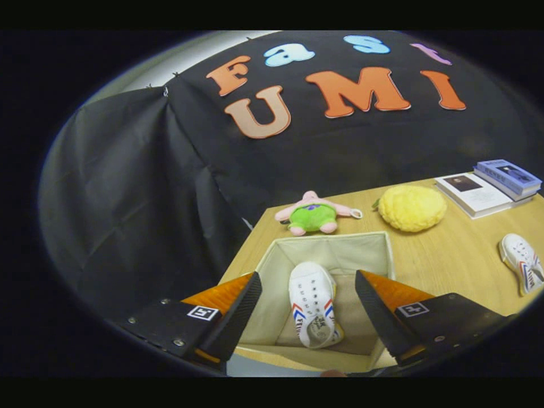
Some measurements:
Q: What depth would a depth sensor at the camera report for the yellow pineapple-like plush at (412, 208)? (Unit: meters) Format: JSON
A: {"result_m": 0.316}
Q: Which is further into the scene, pixel (258, 174) or the cream fabric storage box at (336, 243)? Format: JSON
A: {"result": "pixel (258, 174)"}
Q: How far is the table at (450, 255) from me, looking through this camera? (Unit: meters) Format: JSON
A: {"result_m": 0.232}
Q: Distance between the cream fabric storage box at (336, 243) and the table at (450, 255) please
(Unit: meters) Format: JSON
A: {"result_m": 0.266}
Q: Compare the depth of pixel (280, 123) and pixel (276, 309). Which is farther? Format: JSON
A: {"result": "pixel (280, 123)"}
Q: What depth would a depth sensor at the camera report for pixel (369, 216)? (Unit: meters) Format: JSON
A: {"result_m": 0.494}
Q: How far away does pixel (446, 215) sit from the point where this was shot? (Unit: meters) Format: JSON
A: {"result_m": 0.327}
Q: I need to know which of pixel (442, 160) and pixel (419, 94) is farther from the camera. Format: JSON
A: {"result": "pixel (442, 160)"}
